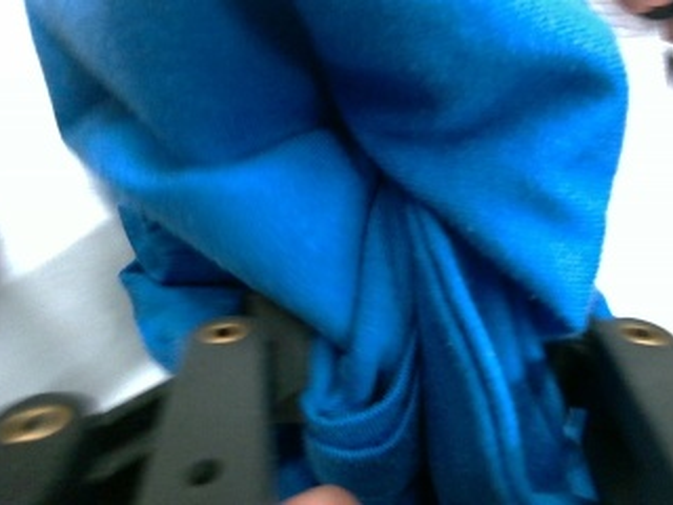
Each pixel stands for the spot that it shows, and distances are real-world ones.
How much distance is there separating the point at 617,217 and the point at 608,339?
12.7 cm

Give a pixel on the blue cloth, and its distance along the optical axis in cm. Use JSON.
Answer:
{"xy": [362, 167], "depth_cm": 8.2}

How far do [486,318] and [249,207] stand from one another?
4.3cm

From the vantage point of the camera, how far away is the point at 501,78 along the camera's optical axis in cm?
6.1

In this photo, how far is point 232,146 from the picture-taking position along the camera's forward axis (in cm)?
7.7

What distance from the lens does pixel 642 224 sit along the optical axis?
6.92 inches

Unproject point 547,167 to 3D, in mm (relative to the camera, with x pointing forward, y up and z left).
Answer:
(65, 12, -31)

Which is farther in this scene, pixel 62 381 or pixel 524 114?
pixel 62 381

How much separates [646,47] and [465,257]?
27.5cm

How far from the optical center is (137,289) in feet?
0.311

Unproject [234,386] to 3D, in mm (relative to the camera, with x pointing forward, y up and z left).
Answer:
(63, -18, 14)

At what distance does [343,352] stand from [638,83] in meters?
0.250

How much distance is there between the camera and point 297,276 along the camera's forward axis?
0.078 m

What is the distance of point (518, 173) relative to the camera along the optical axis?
67 millimetres

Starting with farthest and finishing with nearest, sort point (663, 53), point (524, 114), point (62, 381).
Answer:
point (663, 53), point (62, 381), point (524, 114)

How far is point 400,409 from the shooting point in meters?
0.077

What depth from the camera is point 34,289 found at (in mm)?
108

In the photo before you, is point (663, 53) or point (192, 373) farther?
point (663, 53)
